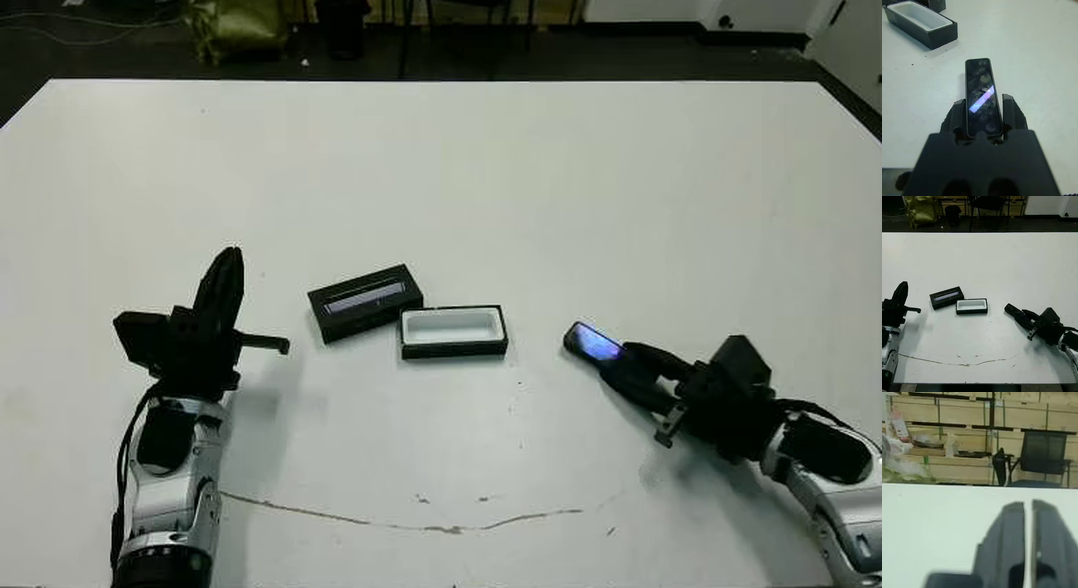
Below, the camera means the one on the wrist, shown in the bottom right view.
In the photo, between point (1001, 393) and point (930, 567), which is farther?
point (1001, 393)

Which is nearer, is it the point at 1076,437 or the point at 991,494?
the point at 991,494

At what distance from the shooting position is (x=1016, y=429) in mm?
2840

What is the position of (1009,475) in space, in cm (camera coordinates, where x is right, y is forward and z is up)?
(27.3, 250.9, 13.0)

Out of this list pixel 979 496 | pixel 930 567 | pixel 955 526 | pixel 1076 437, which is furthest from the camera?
pixel 1076 437

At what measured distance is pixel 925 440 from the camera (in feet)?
9.452

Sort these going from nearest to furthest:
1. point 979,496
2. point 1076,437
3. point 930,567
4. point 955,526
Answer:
point 930,567 < point 955,526 < point 979,496 < point 1076,437

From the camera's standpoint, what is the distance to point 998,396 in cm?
288.8

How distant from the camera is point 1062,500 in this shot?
0.524 m

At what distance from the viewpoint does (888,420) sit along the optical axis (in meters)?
2.993

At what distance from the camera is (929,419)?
3020mm

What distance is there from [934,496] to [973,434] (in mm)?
2495

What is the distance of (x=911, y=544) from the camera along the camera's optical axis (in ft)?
1.030

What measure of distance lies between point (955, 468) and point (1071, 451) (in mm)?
1182

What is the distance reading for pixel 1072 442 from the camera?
2751 mm

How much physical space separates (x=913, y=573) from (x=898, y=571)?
0.050 feet

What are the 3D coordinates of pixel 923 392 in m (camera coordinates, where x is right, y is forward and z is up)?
(-0.538, 2.986, 0.953)

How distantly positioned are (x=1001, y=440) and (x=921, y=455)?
0.799 metres

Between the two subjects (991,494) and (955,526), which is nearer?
(955,526)

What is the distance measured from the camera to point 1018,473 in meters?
2.615

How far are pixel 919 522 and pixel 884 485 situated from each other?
0.268 m

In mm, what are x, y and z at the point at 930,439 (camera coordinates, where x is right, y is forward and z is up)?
(-477, 2891, 489)

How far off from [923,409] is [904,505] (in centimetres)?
270.2
